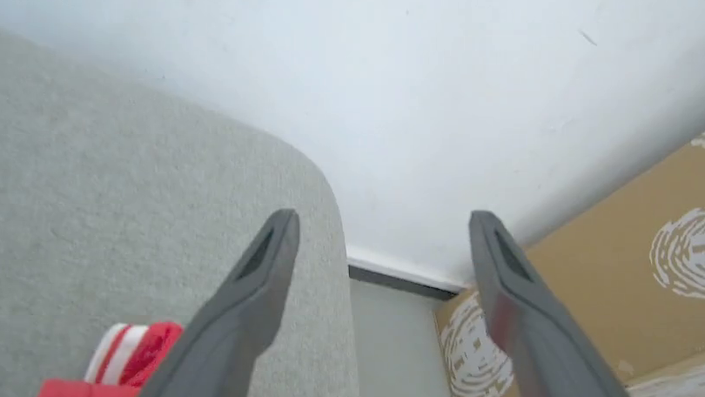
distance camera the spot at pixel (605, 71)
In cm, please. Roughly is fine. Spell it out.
fifty-one centimetres
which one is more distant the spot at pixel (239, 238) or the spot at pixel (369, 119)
the spot at pixel (369, 119)
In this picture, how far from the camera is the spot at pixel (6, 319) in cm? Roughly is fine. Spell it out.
twenty centimetres
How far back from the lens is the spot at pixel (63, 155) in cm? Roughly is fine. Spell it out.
twenty-seven centimetres
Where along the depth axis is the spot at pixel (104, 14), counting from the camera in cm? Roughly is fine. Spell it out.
forty-five centimetres
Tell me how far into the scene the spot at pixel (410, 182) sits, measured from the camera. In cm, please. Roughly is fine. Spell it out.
sixty-two centimetres
